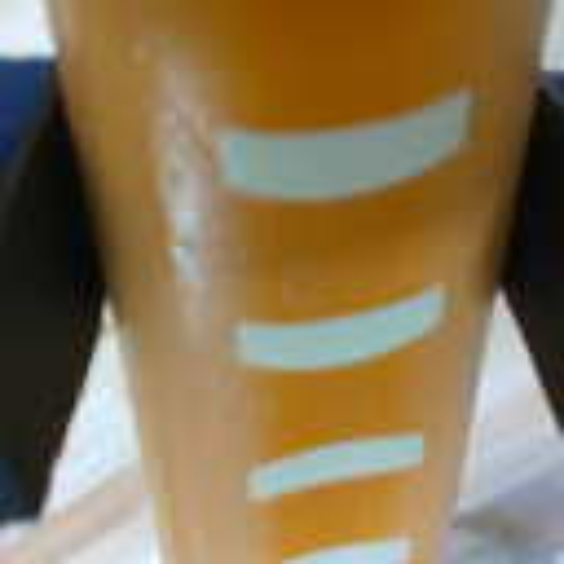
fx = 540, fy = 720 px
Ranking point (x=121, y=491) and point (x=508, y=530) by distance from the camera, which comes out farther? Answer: Point (x=508, y=530)
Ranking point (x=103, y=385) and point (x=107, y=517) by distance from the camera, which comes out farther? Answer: Point (x=107, y=517)
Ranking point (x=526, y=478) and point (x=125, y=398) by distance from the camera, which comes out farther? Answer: Point (x=526, y=478)
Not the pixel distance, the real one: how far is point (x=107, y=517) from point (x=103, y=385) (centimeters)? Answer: 9.0 cm
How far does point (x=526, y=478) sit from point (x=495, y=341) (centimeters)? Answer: 12.4 cm
